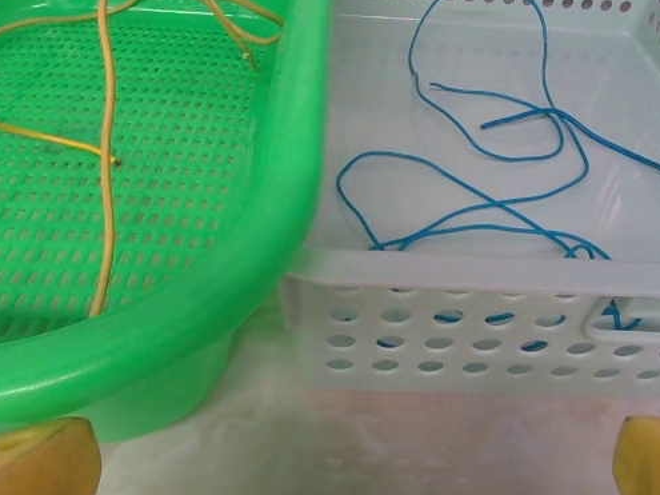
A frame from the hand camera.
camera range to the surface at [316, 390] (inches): 7.4
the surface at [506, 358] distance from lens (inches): 6.5
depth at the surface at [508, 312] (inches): 5.7
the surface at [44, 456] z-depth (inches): 3.2
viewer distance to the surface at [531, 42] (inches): 14.8
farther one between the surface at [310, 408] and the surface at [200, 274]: surface at [310, 408]
